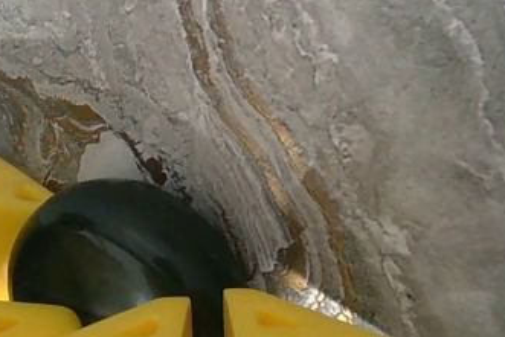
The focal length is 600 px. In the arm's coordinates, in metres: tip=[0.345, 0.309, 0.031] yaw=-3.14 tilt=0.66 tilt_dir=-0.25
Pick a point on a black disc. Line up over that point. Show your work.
Black disc: at (109, 246)
Where the gripper would land: (217, 310)
Gap right in the image ≈ -0.018 m
Gap up in the image ≈ 0.008 m
Image right, in the arm's axes = (cos(yaw), sin(yaw)) = (cos(-3.14), sin(-3.14)) = (-1.000, -0.002)
Image up, in the arm's axes = (-sin(yaw), cos(yaw)) = (0.002, -1.000)
Move = gap right × image right + gap up × image up = -0.018 × (-1.000, -0.002) + 0.008 × (0.002, -1.000) = (0.018, -0.008) m
New position = tip + move = (0.345, 0.309) + (0.018, -0.008) = (0.363, 0.301) m
Distance to move = √(0.018² + (-0.008)²) = 0.01970 m
Lined up before the move (within 0.02 m)? 0.01970 < 0.02, so yes
